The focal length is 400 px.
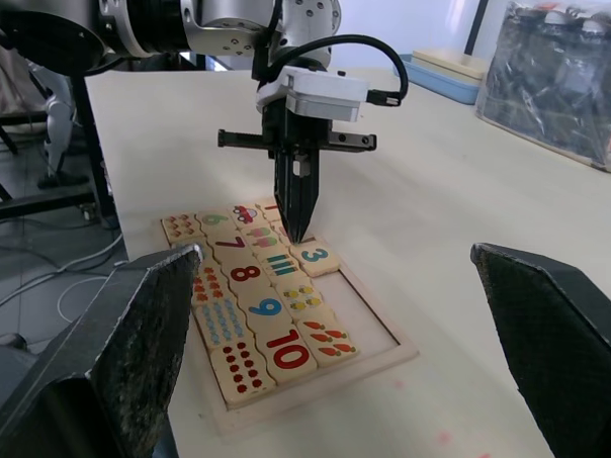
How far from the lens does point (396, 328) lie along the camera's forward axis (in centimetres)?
26.1

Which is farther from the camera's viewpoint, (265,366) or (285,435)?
(265,366)

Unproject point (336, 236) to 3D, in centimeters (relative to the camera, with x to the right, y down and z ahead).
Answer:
(2.6, 0.6, 33.9)

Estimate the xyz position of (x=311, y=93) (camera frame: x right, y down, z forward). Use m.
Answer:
(0.003, -0.082, 0.236)

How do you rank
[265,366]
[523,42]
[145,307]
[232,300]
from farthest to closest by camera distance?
[523,42], [232,300], [265,366], [145,307]

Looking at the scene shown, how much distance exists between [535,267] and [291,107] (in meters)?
0.197

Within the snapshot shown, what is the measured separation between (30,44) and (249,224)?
21.4 centimetres

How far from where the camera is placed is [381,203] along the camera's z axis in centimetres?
39.4

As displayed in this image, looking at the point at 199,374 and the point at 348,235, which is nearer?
the point at 199,374

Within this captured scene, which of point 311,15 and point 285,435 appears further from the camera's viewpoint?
point 311,15

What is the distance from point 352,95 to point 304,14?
0.310 feet

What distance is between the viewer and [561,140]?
55.9cm

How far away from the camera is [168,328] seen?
0.259 feet

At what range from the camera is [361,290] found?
0.937 feet

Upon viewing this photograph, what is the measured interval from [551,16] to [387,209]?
1.333ft

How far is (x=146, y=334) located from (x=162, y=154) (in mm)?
401

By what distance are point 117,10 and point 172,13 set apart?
4.0 centimetres

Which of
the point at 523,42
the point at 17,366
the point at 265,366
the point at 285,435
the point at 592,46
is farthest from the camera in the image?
the point at 523,42

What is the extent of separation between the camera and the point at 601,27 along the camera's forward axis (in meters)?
0.493

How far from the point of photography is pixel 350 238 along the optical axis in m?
0.340

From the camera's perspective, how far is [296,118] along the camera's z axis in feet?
0.919

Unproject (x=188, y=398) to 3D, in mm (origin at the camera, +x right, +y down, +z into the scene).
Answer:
(-62, 90, 204)

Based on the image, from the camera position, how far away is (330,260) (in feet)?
1.004
